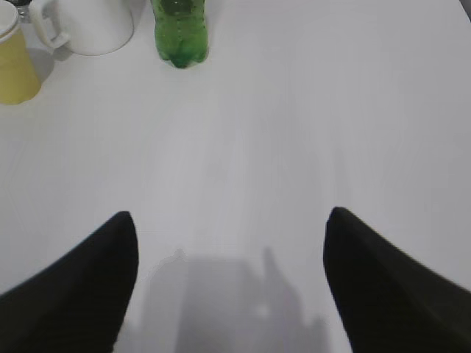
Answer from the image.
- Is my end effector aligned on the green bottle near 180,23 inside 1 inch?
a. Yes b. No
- b.
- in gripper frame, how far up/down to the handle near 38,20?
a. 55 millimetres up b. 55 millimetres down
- a.
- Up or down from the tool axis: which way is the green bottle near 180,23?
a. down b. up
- b.
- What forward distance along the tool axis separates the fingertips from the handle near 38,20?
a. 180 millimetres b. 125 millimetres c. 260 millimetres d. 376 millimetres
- c.
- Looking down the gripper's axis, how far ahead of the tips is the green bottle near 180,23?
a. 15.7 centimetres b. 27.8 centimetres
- b.
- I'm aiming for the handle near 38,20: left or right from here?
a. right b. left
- b.
